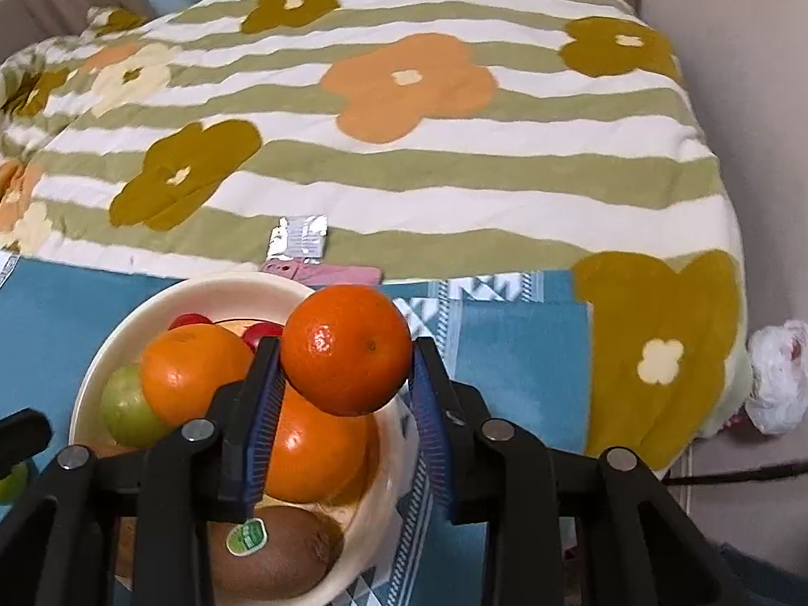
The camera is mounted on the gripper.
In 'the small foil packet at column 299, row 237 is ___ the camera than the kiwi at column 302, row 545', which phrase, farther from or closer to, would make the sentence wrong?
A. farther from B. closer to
B.

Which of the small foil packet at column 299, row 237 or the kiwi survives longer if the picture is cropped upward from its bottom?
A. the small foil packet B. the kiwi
A.

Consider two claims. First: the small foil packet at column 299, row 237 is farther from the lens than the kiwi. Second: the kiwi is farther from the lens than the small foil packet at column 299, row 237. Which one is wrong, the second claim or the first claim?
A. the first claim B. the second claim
B.

